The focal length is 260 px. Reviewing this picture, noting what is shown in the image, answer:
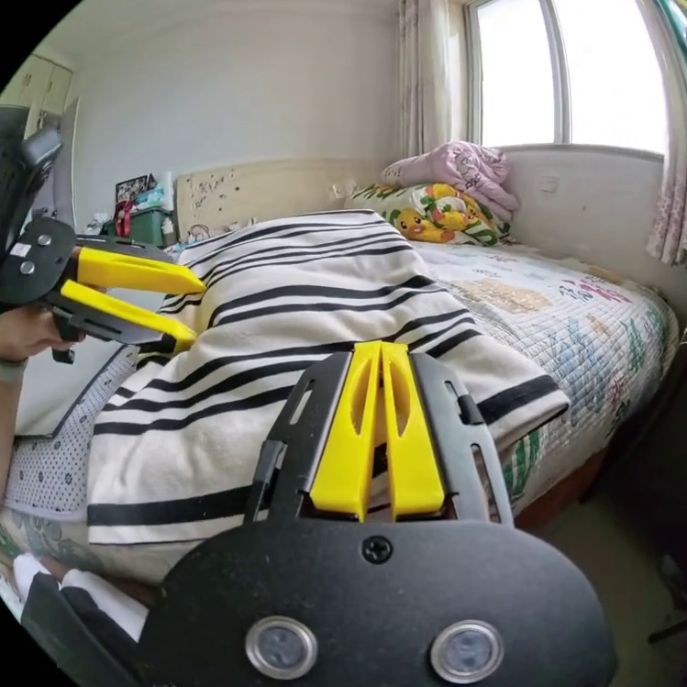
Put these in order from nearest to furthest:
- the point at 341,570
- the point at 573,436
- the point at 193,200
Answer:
the point at 341,570 < the point at 573,436 < the point at 193,200

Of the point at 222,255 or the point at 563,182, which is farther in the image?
the point at 563,182

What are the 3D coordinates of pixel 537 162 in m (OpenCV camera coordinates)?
(0.951, -0.944, 0.874)

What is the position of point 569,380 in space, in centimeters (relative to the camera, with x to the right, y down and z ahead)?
(27.4, 4.5, 23.5)

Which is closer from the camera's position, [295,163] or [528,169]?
[528,169]

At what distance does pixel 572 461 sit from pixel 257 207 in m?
2.376

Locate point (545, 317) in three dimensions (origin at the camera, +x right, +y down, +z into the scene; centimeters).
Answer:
(30.6, -4.2, 31.5)

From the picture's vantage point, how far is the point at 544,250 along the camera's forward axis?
97.9 centimetres

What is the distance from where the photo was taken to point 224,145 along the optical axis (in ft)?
5.527

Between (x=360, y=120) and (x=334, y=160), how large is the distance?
478mm

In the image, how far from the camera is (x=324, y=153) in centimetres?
192.7

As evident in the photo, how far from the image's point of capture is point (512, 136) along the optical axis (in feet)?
3.769

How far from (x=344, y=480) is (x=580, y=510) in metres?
0.847

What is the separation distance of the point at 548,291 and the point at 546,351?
29.3cm

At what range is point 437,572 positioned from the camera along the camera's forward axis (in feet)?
0.116

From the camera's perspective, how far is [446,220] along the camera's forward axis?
103.0cm

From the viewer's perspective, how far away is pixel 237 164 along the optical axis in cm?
177.8

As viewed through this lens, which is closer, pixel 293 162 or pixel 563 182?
pixel 563 182

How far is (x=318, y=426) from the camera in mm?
79

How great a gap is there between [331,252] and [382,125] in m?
2.540

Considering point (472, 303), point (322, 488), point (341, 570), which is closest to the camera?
point (341, 570)

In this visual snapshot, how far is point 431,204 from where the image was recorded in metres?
1.006

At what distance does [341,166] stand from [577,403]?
2.452 meters
